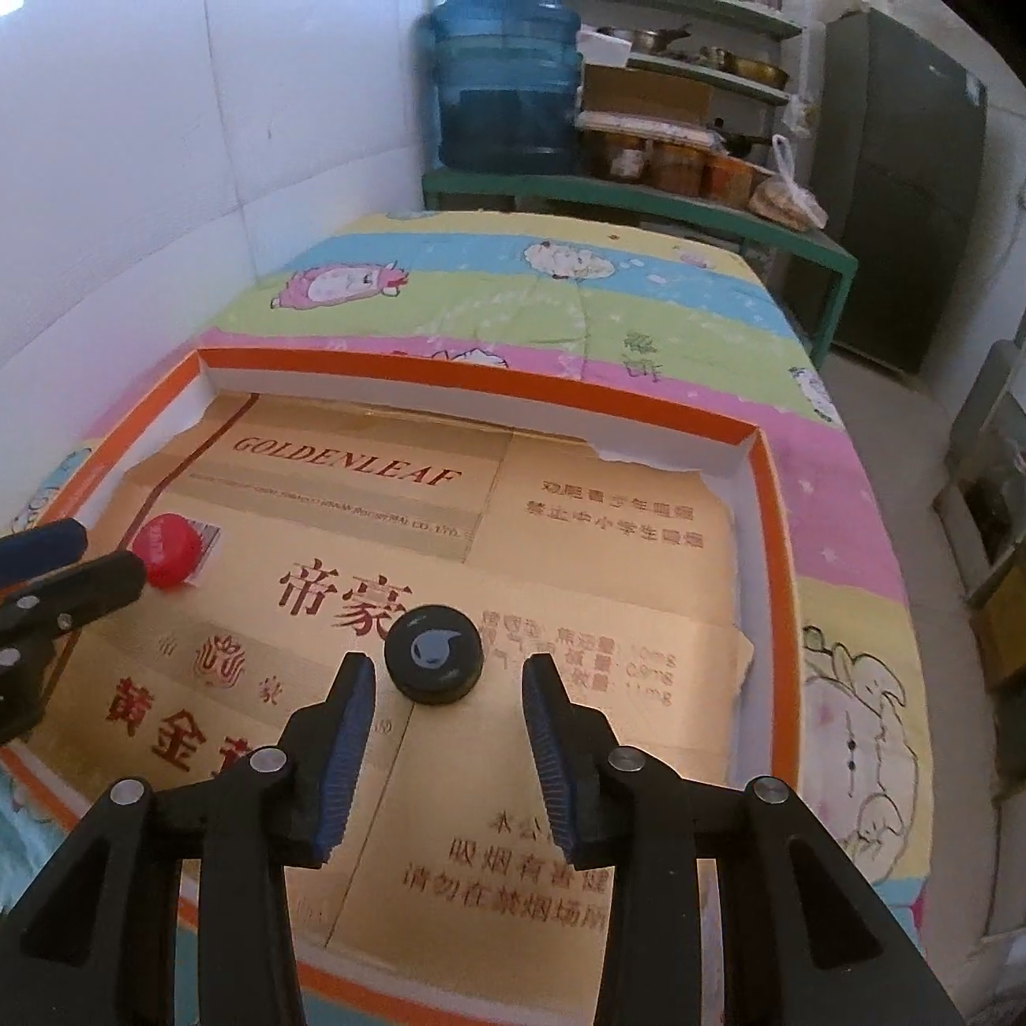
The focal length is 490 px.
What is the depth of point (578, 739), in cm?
8.6
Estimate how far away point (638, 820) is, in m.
0.06
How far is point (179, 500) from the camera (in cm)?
19.7
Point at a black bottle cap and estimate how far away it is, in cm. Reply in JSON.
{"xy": [432, 642], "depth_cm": 14.2}
